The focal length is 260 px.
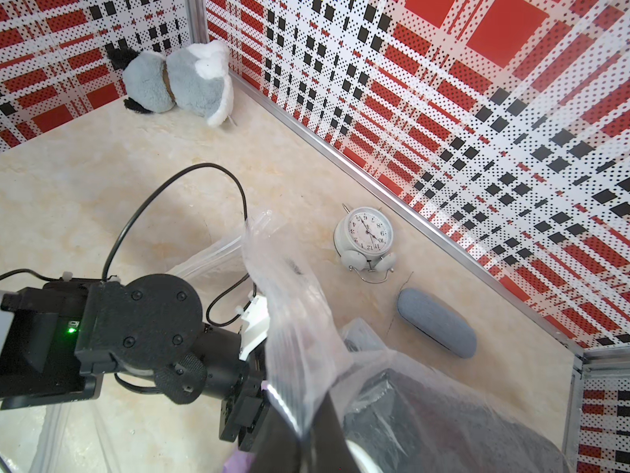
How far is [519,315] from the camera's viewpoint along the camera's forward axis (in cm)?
62.4

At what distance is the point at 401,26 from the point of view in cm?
45.5

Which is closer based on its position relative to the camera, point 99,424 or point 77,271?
point 99,424

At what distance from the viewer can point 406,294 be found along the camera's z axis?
0.54m

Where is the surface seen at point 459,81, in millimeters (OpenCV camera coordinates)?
(242, -244, 461)

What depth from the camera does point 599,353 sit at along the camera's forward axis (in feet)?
1.97

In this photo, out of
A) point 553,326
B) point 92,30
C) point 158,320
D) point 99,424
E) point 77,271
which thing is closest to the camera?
point 158,320

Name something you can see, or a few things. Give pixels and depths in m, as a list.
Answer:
- white alarm clock (365, 237): 0.548 m
- grey oblong case (436, 321): 0.522 m

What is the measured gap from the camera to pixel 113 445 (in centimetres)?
34.2

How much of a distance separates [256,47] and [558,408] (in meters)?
0.98

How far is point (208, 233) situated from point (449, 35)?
1.696ft

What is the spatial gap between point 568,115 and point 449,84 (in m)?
0.17

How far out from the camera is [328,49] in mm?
553

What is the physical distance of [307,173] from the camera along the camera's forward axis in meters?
0.65

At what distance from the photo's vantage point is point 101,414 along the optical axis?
1.153 ft

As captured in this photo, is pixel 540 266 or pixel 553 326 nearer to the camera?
pixel 540 266

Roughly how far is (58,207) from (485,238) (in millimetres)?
870

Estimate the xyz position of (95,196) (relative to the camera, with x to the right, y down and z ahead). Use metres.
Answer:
(-0.424, -0.073, 0.480)
